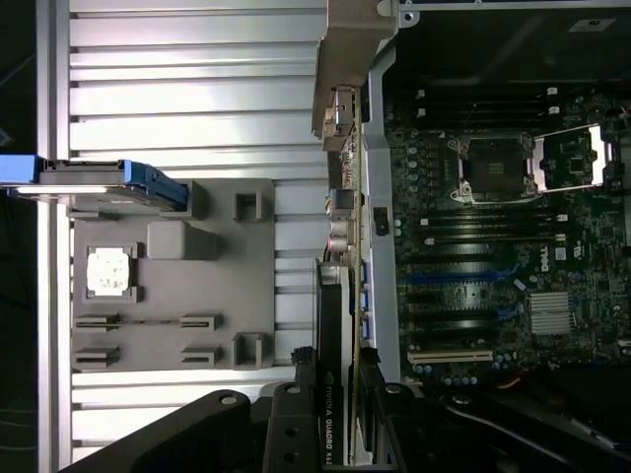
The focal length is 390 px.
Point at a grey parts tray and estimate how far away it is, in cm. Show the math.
Location: (174, 290)
Opposite edges: (73, 275), (273, 274)
Size in the image = √((273 - 73)² + (275 - 274)²) = 200 px
Physical size ≈ 21.6 cm
Depth = focal length × physical size / size in the image = 390 × 21.6 / 200 = 42.1 cm
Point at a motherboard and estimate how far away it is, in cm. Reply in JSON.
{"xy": [511, 246], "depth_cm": 41.8}
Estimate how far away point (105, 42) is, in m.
0.441
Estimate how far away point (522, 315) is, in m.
0.415
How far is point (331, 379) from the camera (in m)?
0.144
